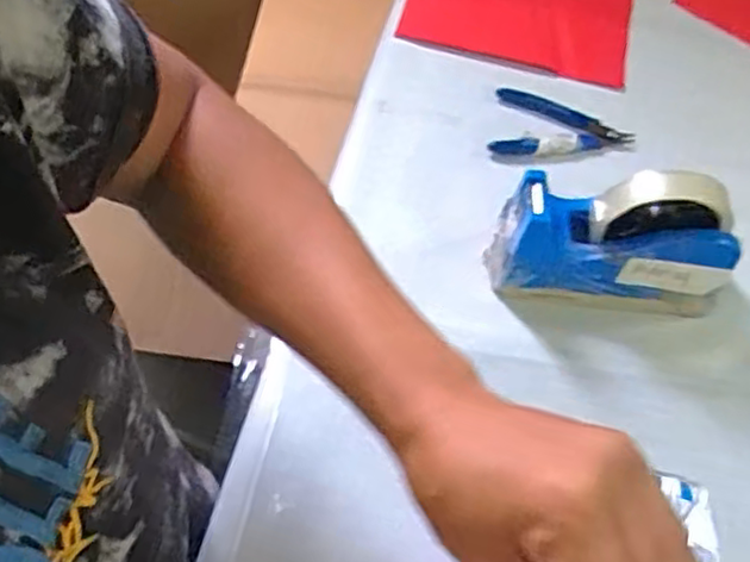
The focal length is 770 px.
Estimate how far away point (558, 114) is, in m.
0.649
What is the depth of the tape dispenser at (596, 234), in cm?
53.8
